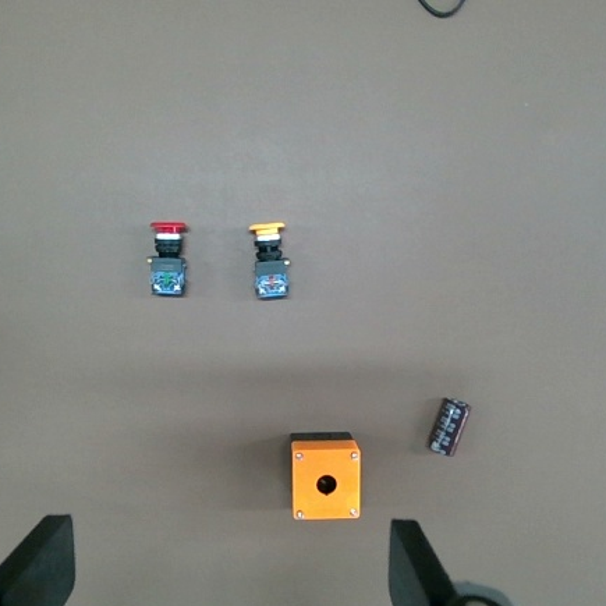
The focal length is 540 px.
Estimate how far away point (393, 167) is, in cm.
59.4
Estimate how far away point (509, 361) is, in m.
0.626
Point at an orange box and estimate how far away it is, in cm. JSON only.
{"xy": [326, 459], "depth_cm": 57.4}
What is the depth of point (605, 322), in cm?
62.1
